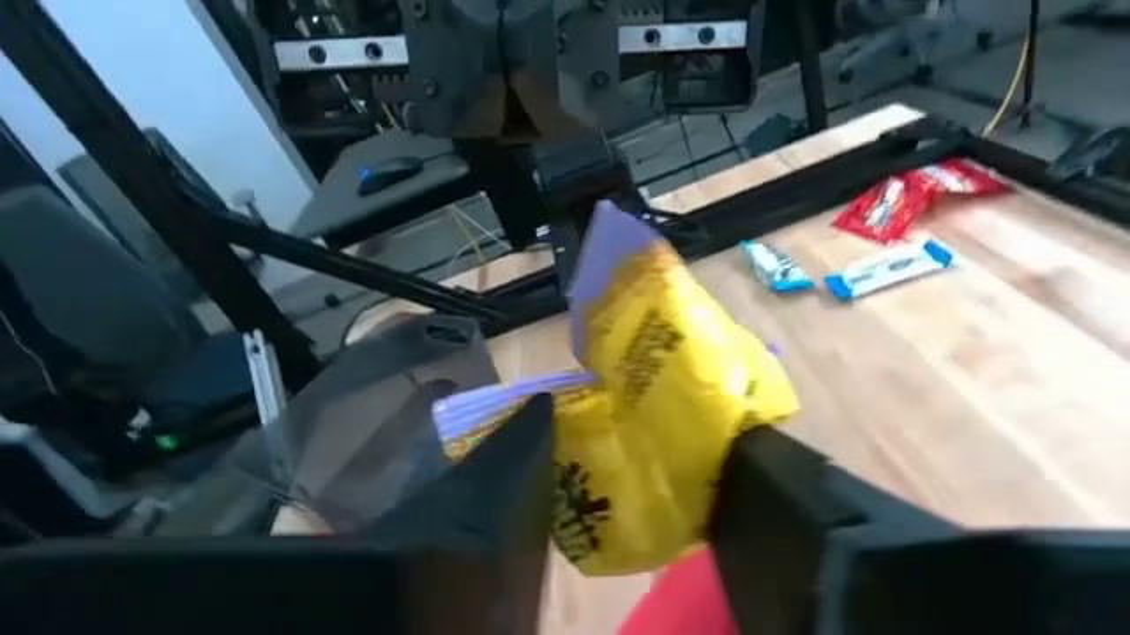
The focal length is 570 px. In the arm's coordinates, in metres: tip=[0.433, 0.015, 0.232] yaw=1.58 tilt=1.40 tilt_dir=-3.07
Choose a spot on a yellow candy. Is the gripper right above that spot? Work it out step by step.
Yellow candy: pixel (662, 397)
Where the gripper would land: (630, 414)
Gap right in the image: about 0.009 m
Gap up in the image: about -0.015 m (measured in the arm's xy plane; from this camera angle, the point appears above the landing spot)
Image right, in the arm's axes = (cos(yaw), sin(yaw)) = (cos(1.58), sin(1.58)) = (-0.009, 1.000)
Image up, in the arm's axes = (-sin(yaw), cos(yaw)) = (-1.000, -0.009)
Move = gap right * image right + gap up * image up = 0.009 * (-0.009, 1.000) + (-0.015) * (-1.000, -0.009) = (0.015, 0.009) m
Target = tip + move = (0.433, 0.015) + (0.015, 0.009) = (0.448, 0.024) m
Distance to move = sqrt(0.015^2 + 0.009^2) = 0.017 m
Lined up (within 0.02 m)? 0.017 < 0.02, so yes
